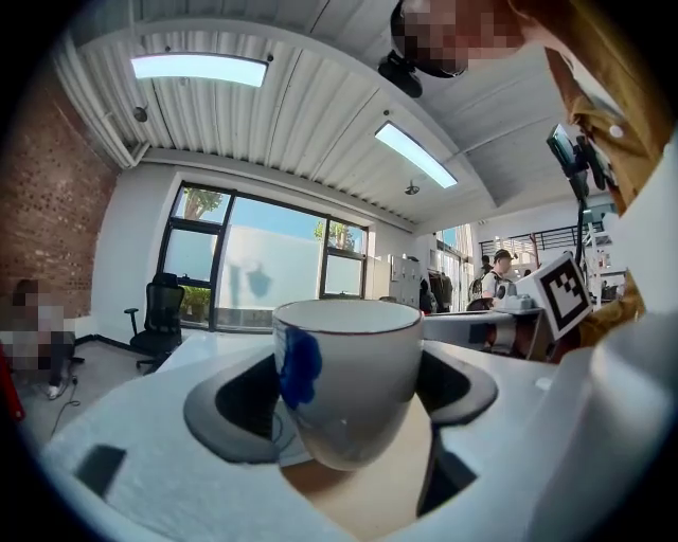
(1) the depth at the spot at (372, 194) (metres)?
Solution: 2.62 metres
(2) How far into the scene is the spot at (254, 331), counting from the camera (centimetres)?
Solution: 217 centimetres
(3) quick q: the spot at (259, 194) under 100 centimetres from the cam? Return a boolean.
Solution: false
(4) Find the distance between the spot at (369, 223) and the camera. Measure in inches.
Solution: 125 inches
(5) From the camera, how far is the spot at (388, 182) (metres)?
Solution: 2.27 metres
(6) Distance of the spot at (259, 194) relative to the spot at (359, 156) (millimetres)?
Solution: 1664 millimetres
